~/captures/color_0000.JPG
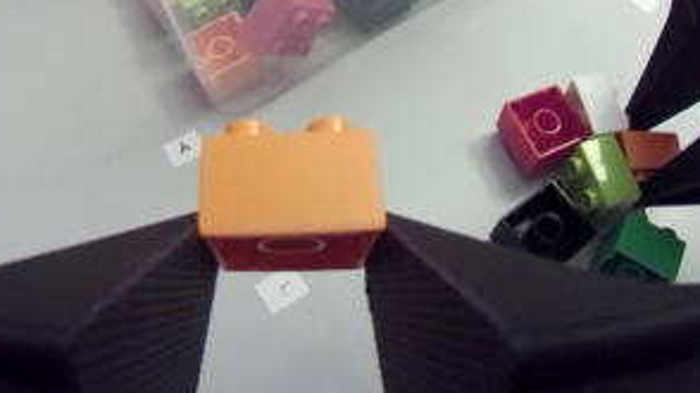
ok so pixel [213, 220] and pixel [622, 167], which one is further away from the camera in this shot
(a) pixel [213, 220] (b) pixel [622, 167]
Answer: b
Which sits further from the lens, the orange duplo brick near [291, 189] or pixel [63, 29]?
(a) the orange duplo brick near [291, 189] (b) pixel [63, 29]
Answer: b
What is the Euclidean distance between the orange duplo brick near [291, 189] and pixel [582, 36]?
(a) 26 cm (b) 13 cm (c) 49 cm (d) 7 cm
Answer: a
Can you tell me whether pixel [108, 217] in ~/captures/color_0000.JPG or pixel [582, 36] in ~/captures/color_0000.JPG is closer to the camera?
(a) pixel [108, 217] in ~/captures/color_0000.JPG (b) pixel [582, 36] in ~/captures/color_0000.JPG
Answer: a
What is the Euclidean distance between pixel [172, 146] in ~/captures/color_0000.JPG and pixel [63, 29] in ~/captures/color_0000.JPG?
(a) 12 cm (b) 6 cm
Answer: a
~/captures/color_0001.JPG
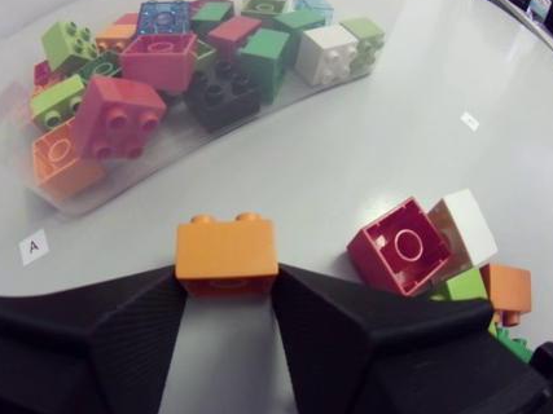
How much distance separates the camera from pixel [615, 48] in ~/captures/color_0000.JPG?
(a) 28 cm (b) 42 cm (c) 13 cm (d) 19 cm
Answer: a
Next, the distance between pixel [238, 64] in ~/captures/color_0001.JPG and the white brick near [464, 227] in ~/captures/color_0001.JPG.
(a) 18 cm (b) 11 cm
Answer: b
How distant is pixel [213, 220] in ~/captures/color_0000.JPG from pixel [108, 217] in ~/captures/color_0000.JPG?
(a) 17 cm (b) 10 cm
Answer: a
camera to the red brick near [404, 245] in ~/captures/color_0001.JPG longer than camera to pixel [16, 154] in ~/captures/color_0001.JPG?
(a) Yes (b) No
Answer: a
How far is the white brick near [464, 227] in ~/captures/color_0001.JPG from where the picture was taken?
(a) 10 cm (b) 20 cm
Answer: a
